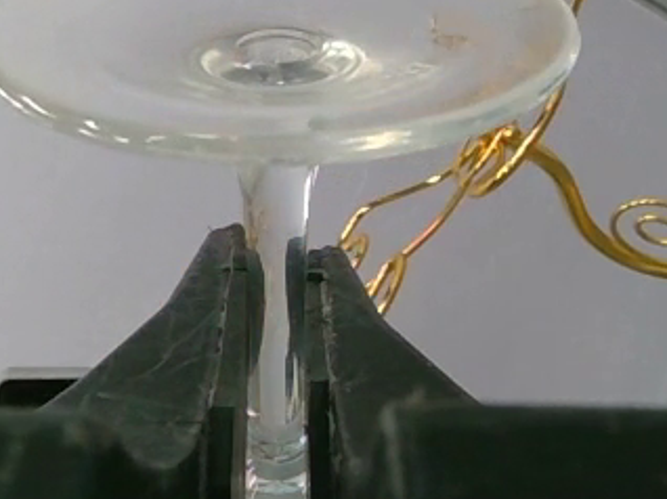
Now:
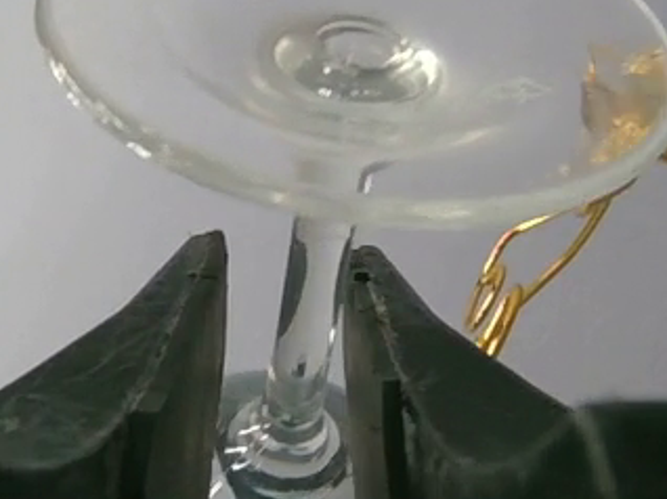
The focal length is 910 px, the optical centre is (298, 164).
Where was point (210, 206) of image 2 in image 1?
[48, 164]
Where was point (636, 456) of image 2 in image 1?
on the gripper
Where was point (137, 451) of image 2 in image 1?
on the gripper
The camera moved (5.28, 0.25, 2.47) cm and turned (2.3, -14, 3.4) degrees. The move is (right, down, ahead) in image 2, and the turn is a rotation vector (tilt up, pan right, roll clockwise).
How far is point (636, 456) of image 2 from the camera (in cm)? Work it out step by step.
Same point in image 1: it moves with the camera, so can't triangulate
Estimated depth ≈ 3.7 cm
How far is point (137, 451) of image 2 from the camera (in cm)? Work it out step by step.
Same point in image 1: it moves with the camera, so can't triangulate
Estimated depth ≈ 8.0 cm
